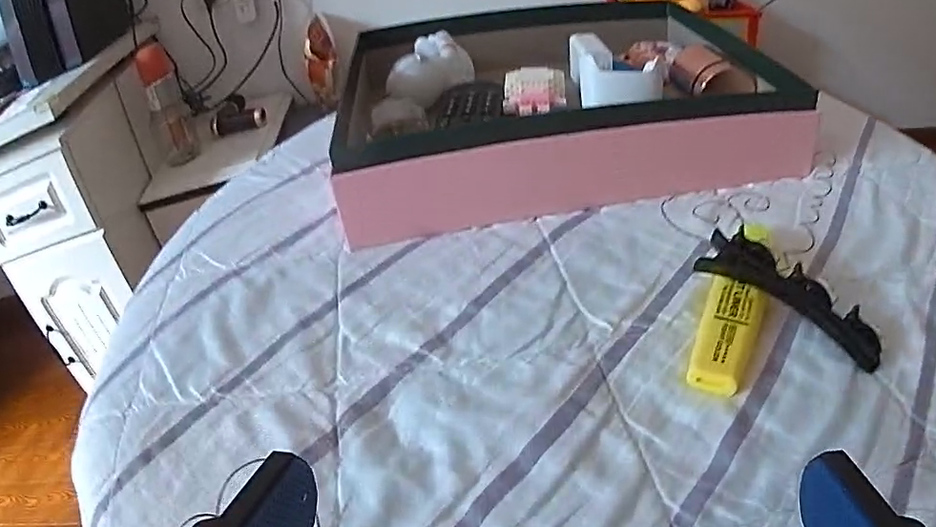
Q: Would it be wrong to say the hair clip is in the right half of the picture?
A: No.
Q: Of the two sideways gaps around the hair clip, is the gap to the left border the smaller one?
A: No.
